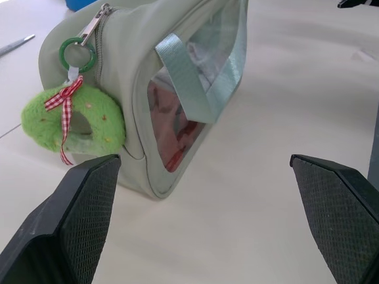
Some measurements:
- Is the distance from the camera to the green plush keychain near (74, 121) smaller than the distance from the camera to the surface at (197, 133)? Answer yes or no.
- yes
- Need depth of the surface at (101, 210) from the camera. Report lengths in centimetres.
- about 8.0 centimetres
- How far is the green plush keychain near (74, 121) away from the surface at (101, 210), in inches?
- about 4.7 inches
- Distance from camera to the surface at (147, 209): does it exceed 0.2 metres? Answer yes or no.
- yes
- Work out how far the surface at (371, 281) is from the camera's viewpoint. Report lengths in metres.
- about 0.062 metres
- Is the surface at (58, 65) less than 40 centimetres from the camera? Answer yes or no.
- yes
